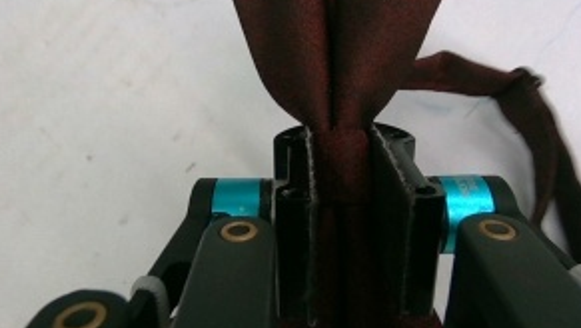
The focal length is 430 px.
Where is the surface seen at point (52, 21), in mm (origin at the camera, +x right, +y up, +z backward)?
(-115, 69, -206)

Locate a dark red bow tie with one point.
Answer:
[352, 47]

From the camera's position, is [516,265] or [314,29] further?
[314,29]

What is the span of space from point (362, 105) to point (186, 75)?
0.11m

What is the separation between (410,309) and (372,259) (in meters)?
0.01

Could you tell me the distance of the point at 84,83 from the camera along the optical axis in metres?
0.19

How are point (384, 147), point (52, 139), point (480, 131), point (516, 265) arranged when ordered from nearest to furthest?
point (516, 265) < point (384, 147) < point (480, 131) < point (52, 139)

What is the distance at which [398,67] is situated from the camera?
0.10 m

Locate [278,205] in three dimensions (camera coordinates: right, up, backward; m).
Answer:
(-0.002, -0.007, -0.079)

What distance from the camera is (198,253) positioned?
0.07 m

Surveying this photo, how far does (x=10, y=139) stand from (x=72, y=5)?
0.231ft

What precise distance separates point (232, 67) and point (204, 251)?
132mm

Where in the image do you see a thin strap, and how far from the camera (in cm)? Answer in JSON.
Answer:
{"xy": [534, 119], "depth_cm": 15.9}

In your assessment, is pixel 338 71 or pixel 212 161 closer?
pixel 338 71

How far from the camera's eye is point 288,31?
0.10 meters

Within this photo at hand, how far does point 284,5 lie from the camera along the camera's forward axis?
0.314ft

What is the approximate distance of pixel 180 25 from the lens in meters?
0.20

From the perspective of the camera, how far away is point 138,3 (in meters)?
0.20

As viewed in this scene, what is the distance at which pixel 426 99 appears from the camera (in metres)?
0.17
